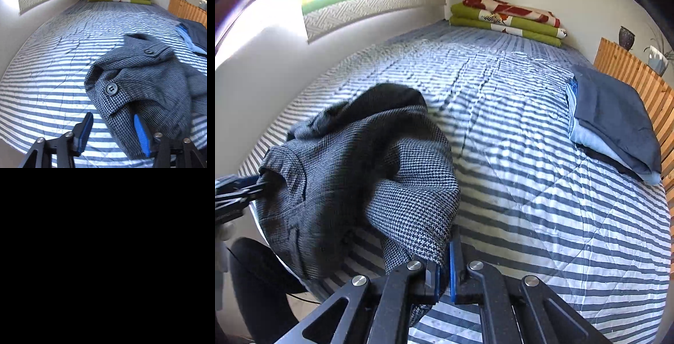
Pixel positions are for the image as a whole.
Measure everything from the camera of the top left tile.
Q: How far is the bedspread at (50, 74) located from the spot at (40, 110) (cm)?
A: 13.3 centimeters
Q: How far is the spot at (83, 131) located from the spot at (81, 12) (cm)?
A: 99.3 centimeters
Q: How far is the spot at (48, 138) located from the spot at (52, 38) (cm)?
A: 50.2 centimeters
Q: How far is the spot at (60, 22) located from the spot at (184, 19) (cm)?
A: 89.4 centimeters
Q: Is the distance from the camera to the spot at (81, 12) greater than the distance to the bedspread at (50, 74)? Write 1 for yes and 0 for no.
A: 1
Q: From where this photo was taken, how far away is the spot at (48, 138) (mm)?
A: 199 millimeters
